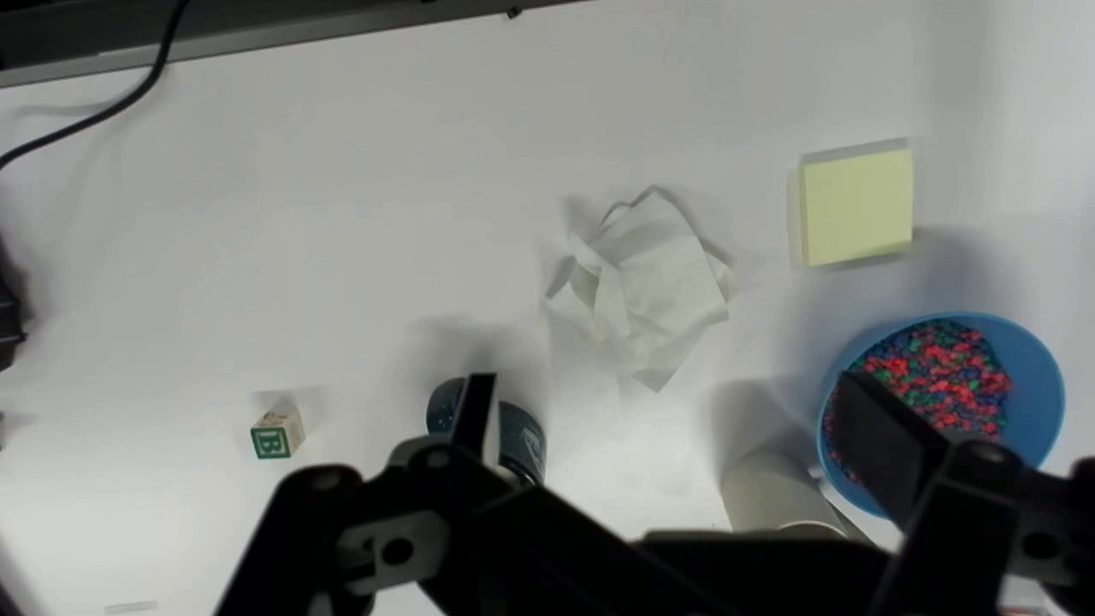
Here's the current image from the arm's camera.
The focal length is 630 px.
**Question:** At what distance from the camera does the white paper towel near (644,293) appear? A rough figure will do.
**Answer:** I'd say 51 cm.

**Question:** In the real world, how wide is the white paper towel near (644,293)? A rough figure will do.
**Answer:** 12 cm or so.

